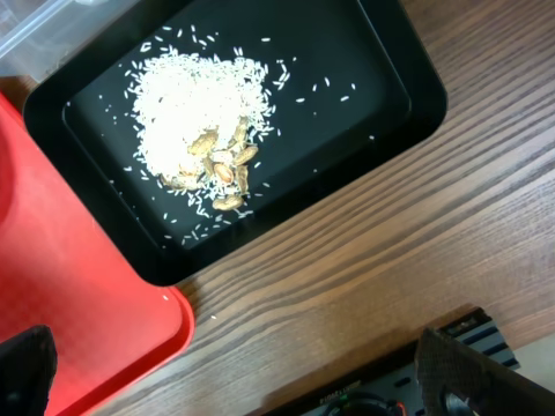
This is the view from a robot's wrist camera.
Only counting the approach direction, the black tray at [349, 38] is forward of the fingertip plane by 9.4 in.
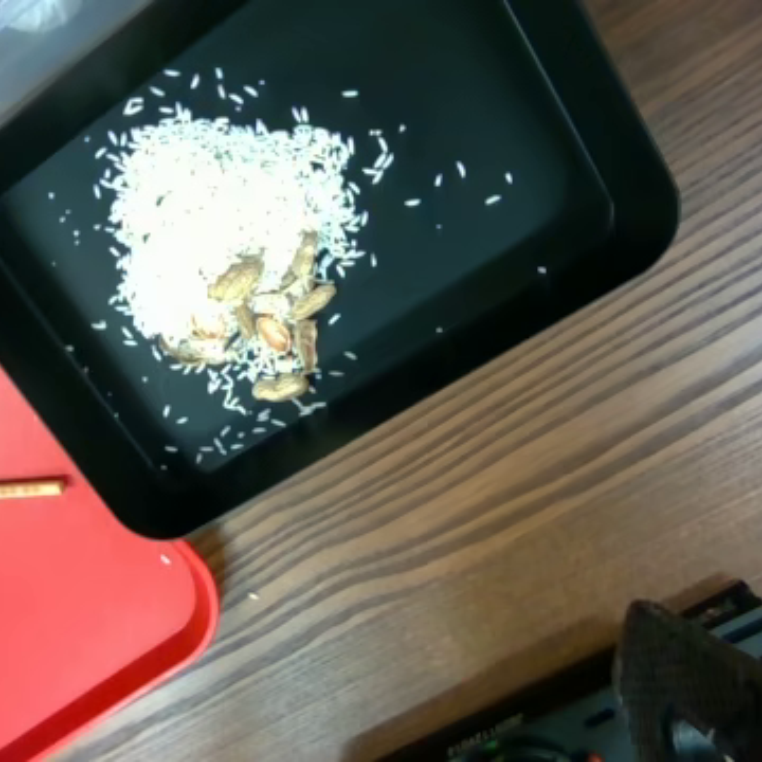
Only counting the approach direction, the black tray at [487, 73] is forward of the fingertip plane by 9.5 in.
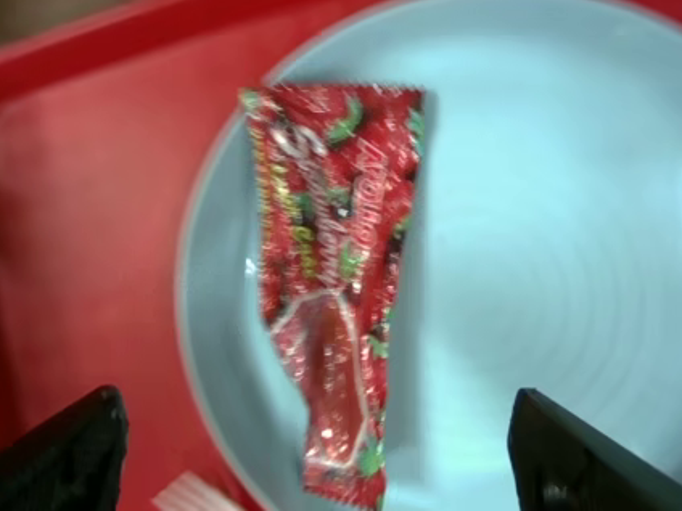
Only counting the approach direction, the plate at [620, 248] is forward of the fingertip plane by 2.6 in.
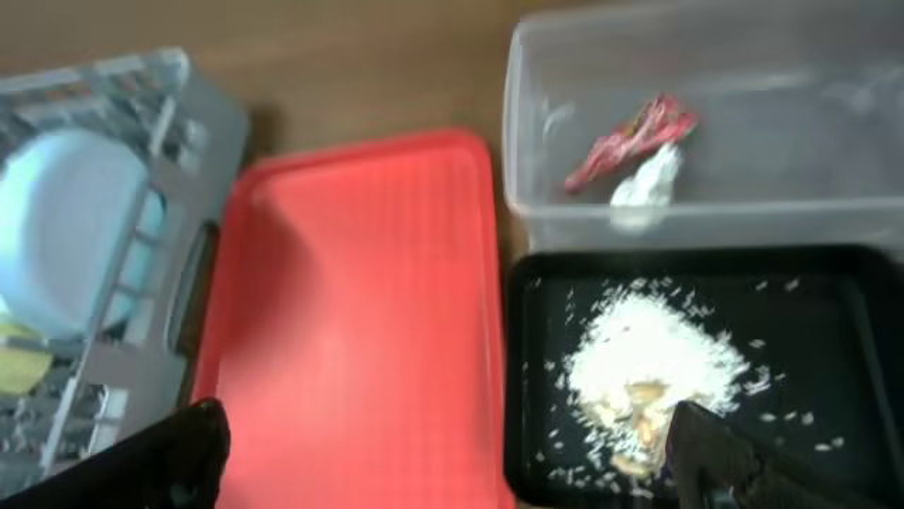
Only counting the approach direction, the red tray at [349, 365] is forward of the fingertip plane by 10.5 in.
